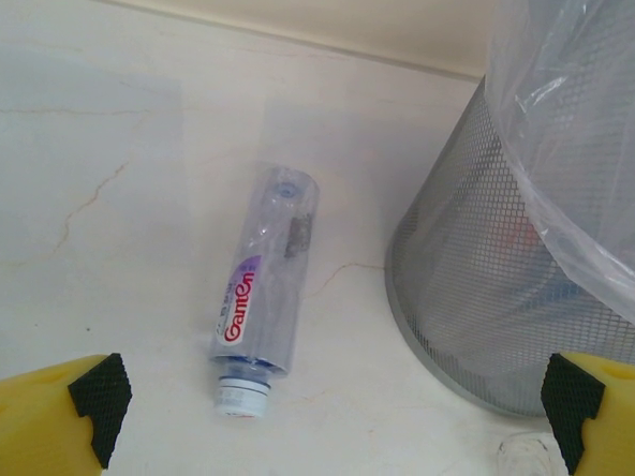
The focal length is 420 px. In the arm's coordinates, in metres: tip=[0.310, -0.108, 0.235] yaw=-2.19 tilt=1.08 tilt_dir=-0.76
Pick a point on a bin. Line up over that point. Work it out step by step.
Bin: at (464, 282)
Where the gripper would land: (244, 464)
Offset right in the picture ≈ 0.128 m
Offset up in the picture ≈ 0.101 m
Picture right, in the arm's axes = (cos(yaw), sin(yaw)) = (cos(-2.19), sin(-2.19)) = (-0.580, -0.814)
Picture up, in the arm's axes = (-sin(yaw), cos(yaw)) = (0.814, -0.580)
Move = offset right × picture right + offset up × picture up = 0.128 × (-0.580, -0.814) + 0.101 × (0.814, -0.580) = (0.008, -0.163) m
Target = tip + move = (0.310, -0.108) + (0.008, -0.163) = (0.318, -0.271) m
Distance to move = √(0.008² + (-0.163)²) = 0.163 m
Lined up before moving (within 0.02 m)? 0.163 ≥ 0.02, so no
